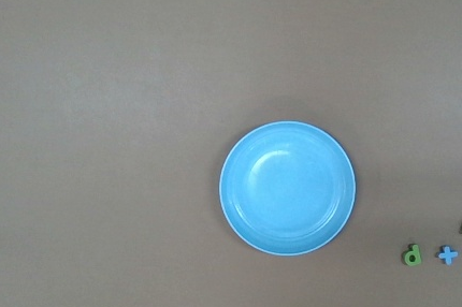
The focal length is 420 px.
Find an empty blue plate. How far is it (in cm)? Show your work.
Pixel: (286, 187)
Endpoints: (219, 188), (356, 188)
Apparent size = 356 − 219 = 137 px
Physical size ≈ 20.0 cm
Depth = focal length × physical size ÷ apparent size = 420 × 20.0 ÷ 137 = 61.3 cm
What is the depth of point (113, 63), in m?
0.611
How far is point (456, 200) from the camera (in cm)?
64.4
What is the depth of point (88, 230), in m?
0.639
